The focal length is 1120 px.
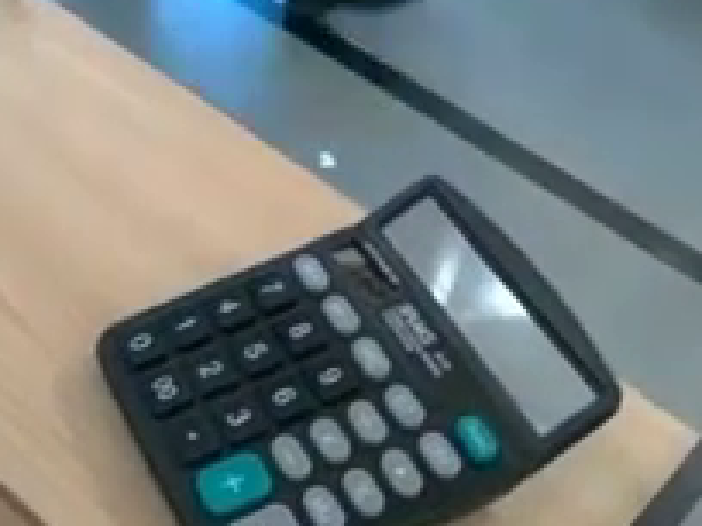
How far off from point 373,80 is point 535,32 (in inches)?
19.13

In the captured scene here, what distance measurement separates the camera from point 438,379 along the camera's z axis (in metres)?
0.388

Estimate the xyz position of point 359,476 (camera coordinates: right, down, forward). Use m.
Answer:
(0.002, 0.070, 0.362)

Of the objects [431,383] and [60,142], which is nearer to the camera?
[431,383]

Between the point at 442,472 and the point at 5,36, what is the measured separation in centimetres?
31.3

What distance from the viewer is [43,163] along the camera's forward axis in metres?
0.481

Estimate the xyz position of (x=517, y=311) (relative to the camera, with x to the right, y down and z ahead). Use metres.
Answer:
(0.058, 0.018, 0.406)

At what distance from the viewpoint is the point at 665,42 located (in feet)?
9.500

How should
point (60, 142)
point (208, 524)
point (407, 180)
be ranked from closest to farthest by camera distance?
point (208, 524)
point (60, 142)
point (407, 180)

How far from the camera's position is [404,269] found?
0.421m

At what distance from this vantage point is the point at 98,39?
54.1cm

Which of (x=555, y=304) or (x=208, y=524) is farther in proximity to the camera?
(x=555, y=304)

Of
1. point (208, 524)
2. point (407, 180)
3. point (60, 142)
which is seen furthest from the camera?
point (407, 180)

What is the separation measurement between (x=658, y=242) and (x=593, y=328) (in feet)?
1.023

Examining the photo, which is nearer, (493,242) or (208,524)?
(208,524)

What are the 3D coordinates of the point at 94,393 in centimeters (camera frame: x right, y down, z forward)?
(-9.2, 4.7, 39.2)

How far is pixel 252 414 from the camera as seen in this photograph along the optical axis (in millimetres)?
374

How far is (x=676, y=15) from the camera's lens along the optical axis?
117.91 inches

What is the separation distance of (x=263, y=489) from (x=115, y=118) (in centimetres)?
22.1

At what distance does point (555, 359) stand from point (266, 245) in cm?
13.1

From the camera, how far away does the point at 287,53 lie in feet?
8.511

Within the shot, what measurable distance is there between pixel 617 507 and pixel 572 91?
2362mm

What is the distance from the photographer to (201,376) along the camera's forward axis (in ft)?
1.255
